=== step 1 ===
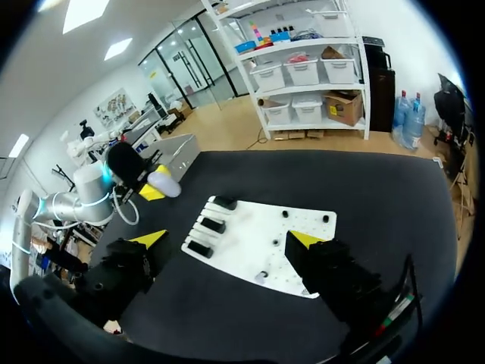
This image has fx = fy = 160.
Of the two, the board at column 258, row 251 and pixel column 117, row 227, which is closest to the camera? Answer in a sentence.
That's the board at column 258, row 251.

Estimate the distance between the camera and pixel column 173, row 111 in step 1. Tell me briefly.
Looks like 3.726 m.

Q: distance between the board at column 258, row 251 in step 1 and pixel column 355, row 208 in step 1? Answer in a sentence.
That's roughly 0.206 m.

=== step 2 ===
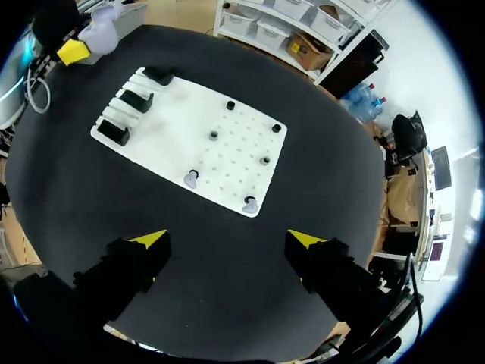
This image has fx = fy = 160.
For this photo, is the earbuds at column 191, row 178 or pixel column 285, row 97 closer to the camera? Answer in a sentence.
That's the earbuds at column 191, row 178.

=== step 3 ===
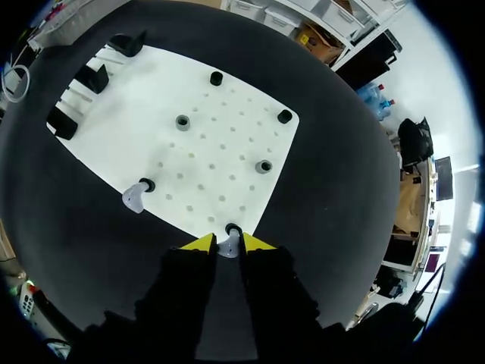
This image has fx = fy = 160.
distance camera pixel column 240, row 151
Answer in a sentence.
The depth is 0.141 m.

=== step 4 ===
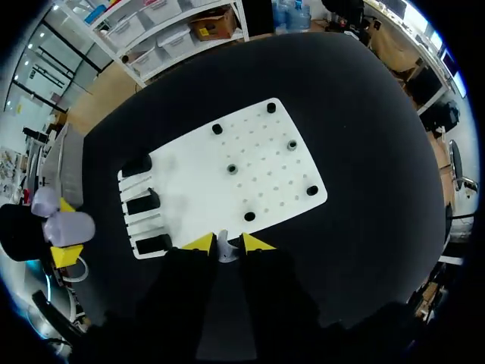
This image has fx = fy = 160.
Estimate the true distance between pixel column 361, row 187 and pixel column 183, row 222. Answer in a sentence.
I get 0.249 m.

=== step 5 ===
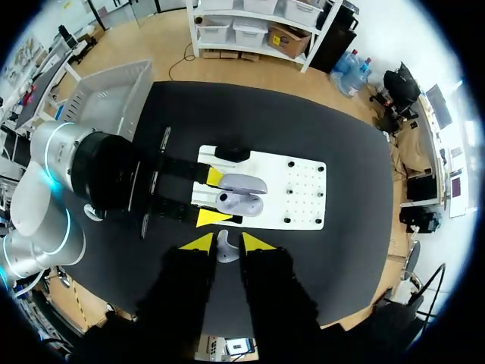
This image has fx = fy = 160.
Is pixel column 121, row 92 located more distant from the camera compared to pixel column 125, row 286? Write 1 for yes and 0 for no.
1

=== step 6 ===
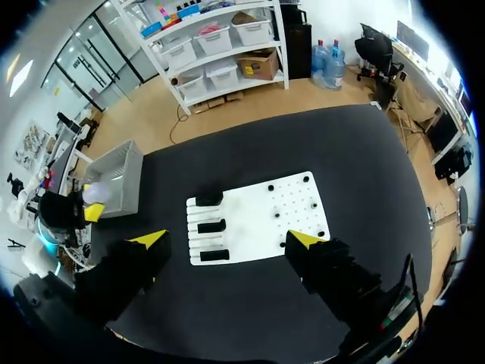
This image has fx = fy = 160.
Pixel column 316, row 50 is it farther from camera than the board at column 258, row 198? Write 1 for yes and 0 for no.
1

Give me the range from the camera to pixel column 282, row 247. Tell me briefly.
Somewhere near 0.280 m.

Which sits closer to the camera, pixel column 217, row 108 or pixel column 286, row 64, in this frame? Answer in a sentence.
Pixel column 286, row 64 is closer.

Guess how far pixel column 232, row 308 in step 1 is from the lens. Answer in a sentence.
The depth is 0.206 m.

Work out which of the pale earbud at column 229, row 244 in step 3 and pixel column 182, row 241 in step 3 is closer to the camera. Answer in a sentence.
The pale earbud at column 229, row 244 in step 3 is in front.

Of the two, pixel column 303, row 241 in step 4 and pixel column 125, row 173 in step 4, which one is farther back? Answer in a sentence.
It's pixel column 125, row 173 in step 4.

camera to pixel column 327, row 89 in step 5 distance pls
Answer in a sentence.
I'd estimate 1.335 m.

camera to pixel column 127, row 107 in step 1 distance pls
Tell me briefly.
Approximately 3.492 m.

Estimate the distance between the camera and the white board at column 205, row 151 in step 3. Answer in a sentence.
The camera is 0.134 m from the white board at column 205, row 151 in step 3.

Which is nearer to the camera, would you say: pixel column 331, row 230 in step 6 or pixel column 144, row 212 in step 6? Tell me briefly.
Pixel column 331, row 230 in step 6, I think.

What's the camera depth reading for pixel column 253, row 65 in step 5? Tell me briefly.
Estimated at 1.319 m.

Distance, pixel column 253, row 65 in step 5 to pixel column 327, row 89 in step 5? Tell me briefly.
Straight line: 0.836 m.

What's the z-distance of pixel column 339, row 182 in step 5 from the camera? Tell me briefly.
0.345 m, roughly.

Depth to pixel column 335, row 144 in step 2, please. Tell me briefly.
Depth: 0.280 m.

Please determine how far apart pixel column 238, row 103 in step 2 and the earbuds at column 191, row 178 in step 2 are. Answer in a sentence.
The distance is about 0.149 m.

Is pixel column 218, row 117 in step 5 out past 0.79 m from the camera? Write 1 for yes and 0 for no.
0

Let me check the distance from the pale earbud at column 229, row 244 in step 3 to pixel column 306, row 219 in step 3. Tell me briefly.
~0.101 m

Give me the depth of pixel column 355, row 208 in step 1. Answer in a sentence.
Pixel column 355, row 208 in step 1 sits about 0.237 m away.

